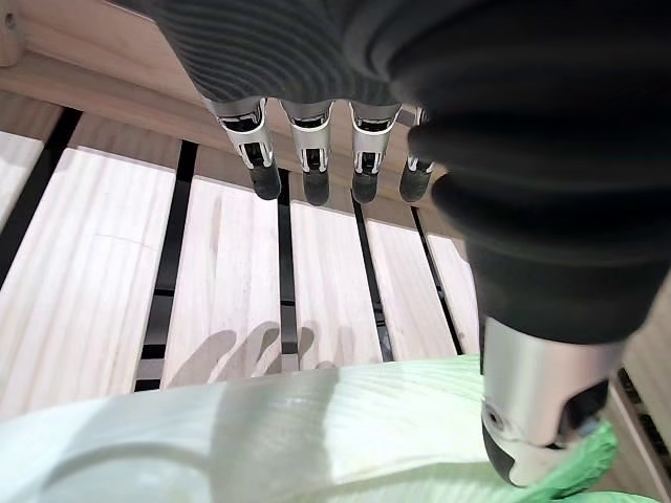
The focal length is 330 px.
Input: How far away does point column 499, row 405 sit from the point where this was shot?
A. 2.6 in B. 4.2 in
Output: A. 2.6 in
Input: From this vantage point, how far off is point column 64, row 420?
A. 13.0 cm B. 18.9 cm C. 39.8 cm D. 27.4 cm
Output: A. 13.0 cm
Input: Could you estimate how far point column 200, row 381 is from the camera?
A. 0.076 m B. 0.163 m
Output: B. 0.163 m
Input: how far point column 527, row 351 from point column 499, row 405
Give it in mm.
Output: 16 mm
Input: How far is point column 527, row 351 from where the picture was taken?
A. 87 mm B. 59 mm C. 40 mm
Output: B. 59 mm
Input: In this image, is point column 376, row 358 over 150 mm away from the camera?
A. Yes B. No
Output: A. Yes
